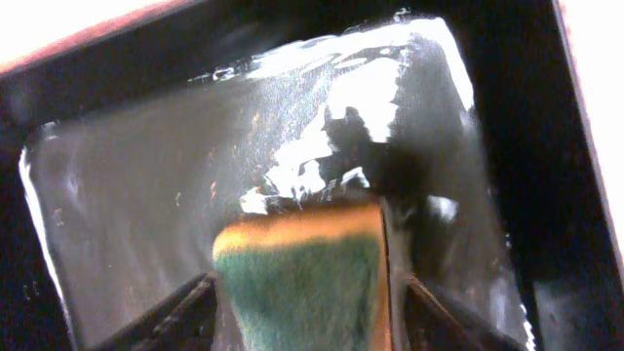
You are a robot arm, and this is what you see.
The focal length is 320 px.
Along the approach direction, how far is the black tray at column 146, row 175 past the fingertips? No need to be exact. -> 4 cm
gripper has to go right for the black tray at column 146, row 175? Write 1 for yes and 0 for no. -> 0
